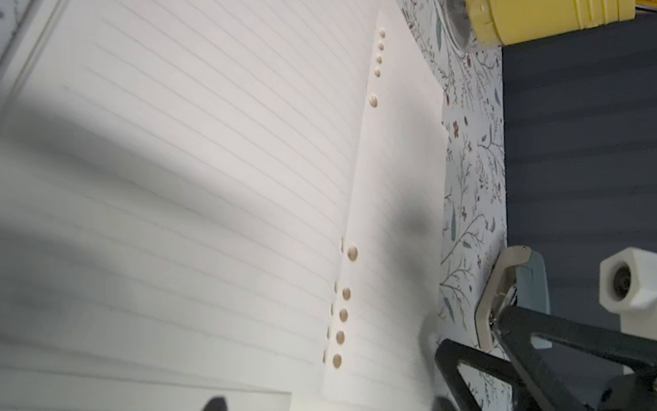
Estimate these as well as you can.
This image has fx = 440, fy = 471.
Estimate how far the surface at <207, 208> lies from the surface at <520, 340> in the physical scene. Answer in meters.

Straight line: 0.135 meters.

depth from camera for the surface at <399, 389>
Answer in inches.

Somewhere near 11.0 inches.

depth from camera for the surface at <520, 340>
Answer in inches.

Roughly 7.4 inches.

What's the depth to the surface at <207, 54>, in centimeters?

It's roughly 15.9 centimeters from the lens.

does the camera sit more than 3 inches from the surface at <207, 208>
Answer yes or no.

yes

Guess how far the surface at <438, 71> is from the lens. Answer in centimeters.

Estimated at 40.6 centimeters.

